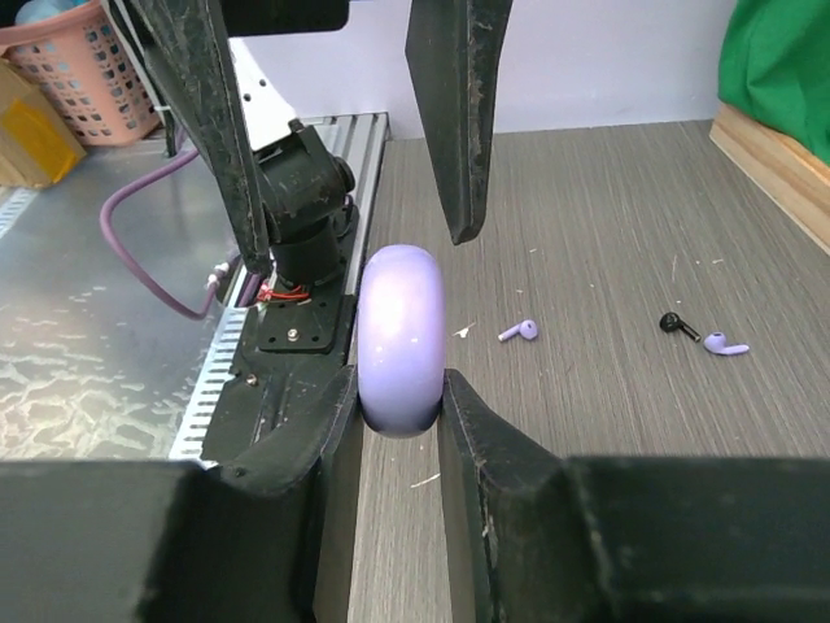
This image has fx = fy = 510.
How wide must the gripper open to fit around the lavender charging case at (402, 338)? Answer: approximately 2.0 cm
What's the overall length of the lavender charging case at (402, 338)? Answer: approximately 4.6 cm
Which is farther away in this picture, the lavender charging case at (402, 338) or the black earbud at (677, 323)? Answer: the black earbud
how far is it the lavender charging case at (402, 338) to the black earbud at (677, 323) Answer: approximately 37.7 cm
